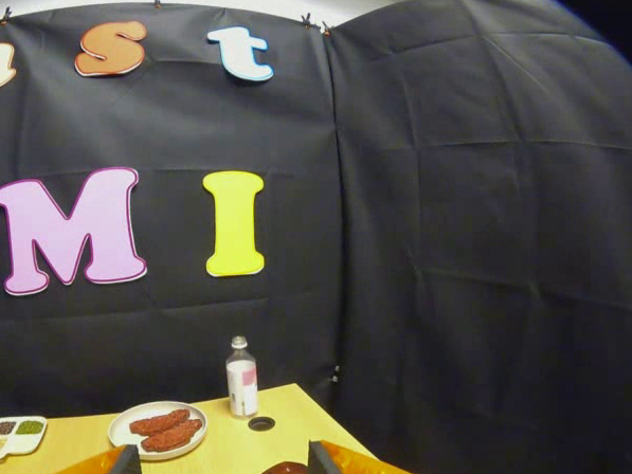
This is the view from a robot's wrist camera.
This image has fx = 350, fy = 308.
How far away does point (285, 192) sit from the point where this was shot? Roughly is fine.
Approximately 985 mm.

How far away does the small bottle @ (240, 378) sit from the point where this was shot? Roughly is fine.
Approximately 599 mm.

How far away does the divided condiment dish @ (13, 434) sit from the point where this was shot? Roughly is fine.
Approximately 367 mm.

How far away does point (191, 395) sit from the point where this was shot? Roughly is fine.
Approximately 767 mm.

How far away does point (364, 309) sit from the point where this was shot? Roughly is fine.
Approximately 1026 mm.

How far away does point (98, 331) sit from the point where this was shot? Roughly is fine.
Approximately 654 mm.

Give me the depth of point (161, 96). Roughly is fine.
Its depth is about 797 mm.

